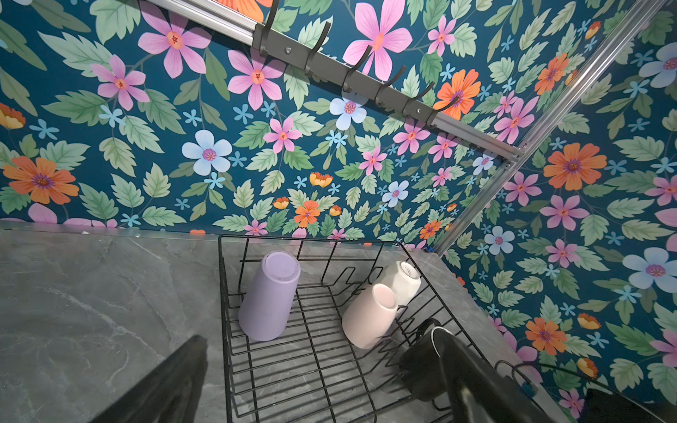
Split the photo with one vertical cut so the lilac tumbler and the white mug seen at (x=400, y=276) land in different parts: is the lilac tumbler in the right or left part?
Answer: left
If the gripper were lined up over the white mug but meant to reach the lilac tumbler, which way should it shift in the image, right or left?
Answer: left
